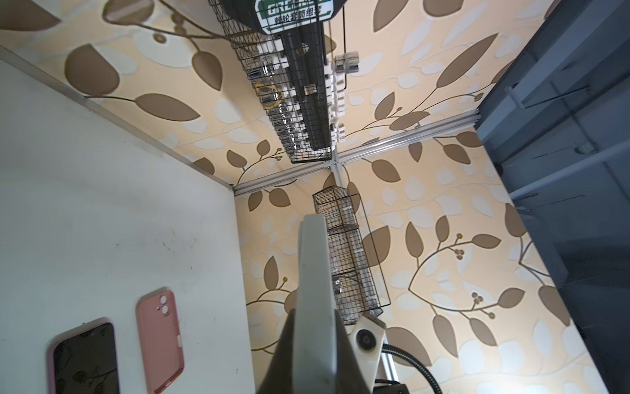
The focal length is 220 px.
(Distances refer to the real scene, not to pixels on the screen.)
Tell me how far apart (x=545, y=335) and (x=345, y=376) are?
90.4 cm

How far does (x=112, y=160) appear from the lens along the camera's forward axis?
411mm

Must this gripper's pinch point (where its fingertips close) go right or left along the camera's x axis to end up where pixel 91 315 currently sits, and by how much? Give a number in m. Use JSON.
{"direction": "left", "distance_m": 0.324}

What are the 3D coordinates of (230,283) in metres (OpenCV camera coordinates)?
(-0.256, 0.251, 0.676)

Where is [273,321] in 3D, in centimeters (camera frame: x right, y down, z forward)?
(-14.1, 40.8, 76.5)

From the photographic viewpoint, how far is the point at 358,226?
0.746 metres

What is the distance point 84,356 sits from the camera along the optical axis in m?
0.296

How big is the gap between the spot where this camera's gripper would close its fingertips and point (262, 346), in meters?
0.802

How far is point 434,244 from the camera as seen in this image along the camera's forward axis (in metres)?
0.728

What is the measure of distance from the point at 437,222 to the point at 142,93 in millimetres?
861

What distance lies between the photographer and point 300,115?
0.339 m

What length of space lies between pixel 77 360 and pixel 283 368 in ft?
1.339

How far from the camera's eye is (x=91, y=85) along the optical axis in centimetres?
39.3

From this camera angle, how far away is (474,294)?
671 millimetres

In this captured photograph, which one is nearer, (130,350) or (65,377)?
(65,377)

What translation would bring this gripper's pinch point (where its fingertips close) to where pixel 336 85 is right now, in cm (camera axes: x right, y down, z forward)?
(3.1, -19.5, 21.2)

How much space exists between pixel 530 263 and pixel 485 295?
6.35 inches

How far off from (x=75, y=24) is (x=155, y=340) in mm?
484

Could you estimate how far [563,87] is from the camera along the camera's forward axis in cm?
224.3

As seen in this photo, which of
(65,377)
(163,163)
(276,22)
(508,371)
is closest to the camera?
(276,22)

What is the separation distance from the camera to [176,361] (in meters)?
0.429

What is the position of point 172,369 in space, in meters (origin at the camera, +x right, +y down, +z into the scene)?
(-0.268, 0.306, 0.416)

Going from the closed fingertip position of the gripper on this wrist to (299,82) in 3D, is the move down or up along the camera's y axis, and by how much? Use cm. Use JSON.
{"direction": "up", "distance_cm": 18.8}

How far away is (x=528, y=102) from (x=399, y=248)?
269.0cm

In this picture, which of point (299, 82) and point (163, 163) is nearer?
point (299, 82)

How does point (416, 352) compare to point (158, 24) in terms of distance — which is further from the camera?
point (416, 352)

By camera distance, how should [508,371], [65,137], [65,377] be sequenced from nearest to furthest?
[65,377]
[65,137]
[508,371]
